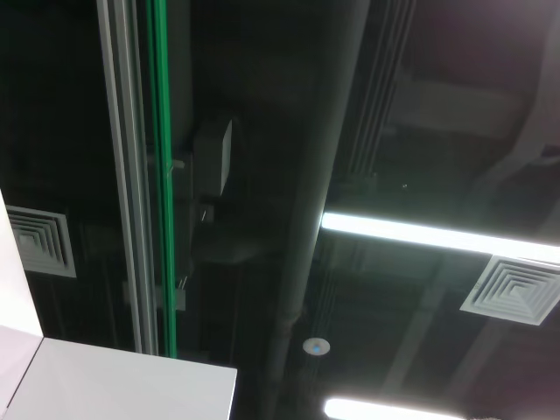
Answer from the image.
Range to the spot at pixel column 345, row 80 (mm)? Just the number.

2229

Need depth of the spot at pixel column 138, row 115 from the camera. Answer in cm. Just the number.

205.7

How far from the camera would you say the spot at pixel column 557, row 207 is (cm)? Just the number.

271.2

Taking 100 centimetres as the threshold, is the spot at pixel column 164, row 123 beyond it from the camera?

Yes.

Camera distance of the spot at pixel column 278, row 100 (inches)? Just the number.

91.1

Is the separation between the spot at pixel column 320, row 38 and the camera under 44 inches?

No.

